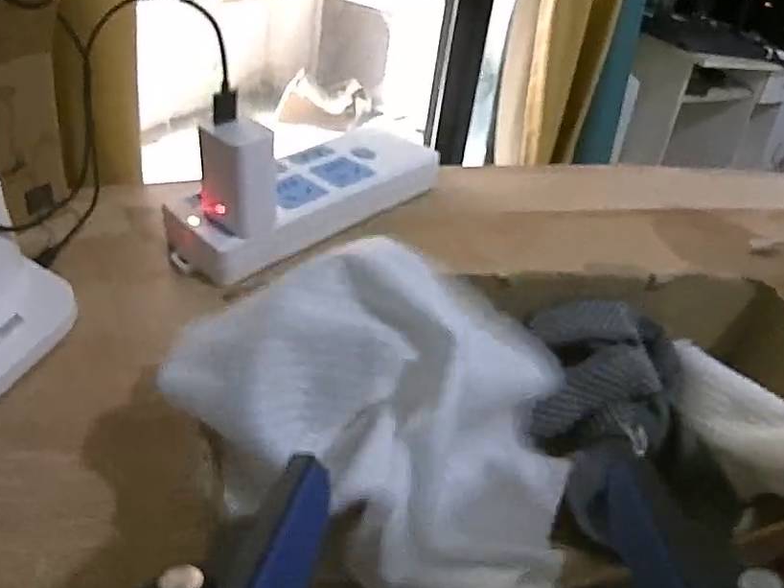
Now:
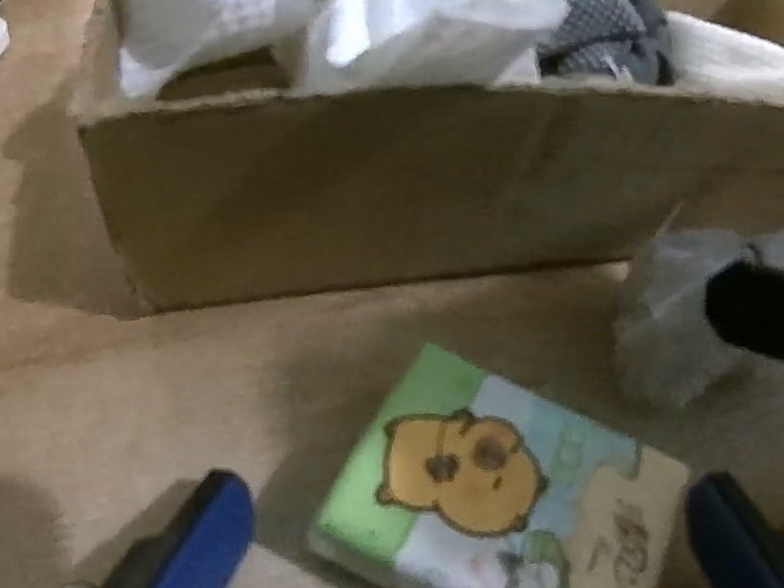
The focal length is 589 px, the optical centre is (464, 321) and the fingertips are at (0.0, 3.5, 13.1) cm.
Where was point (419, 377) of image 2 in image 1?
out of view
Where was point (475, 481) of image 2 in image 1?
out of view
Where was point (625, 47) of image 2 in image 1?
[642, 406]
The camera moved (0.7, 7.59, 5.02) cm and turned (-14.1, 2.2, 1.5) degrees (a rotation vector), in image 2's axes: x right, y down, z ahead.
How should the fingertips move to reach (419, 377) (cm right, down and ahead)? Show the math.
In image 1: out of view, so can't triangulate
Estimated depth ≈ 11.5 cm
Right of the camera = (x − centre x) × depth ÷ focal length = (419 − 464) × 11.5 ÷ 589 = -0.9 cm
Down from the camera = (y − centre y) × depth ÷ focal length = (377 − 321) × 11.5 ÷ 589 = 1.1 cm
Offset = (right, down, depth) − fingertips = (-0.9, 1.1, 11.5) − (0.0, 3.5, 13.1) = (-0.9, -2.4, -1.6) cm
Would closing now pinch that exact spot? no
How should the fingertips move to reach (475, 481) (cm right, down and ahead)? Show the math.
In image 1: out of view, so can't triangulate
Estimated depth ≈ 10.4 cm
Right of the camera = (x − centre x) × depth ÷ focal length = (475 − 464) × 10.4 ÷ 589 = 0.2 cm
Down from the camera = (y − centre y) × depth ÷ focal length = (481 − 321) × 10.4 ÷ 589 = 2.8 cm
Offset = (right, down, depth) − fingertips = (0.2, 2.8, 10.4) − (0.0, 3.5, 13.1) = (0.2, -0.7, -2.7) cm
Would closing now pinch that exact spot? maybe
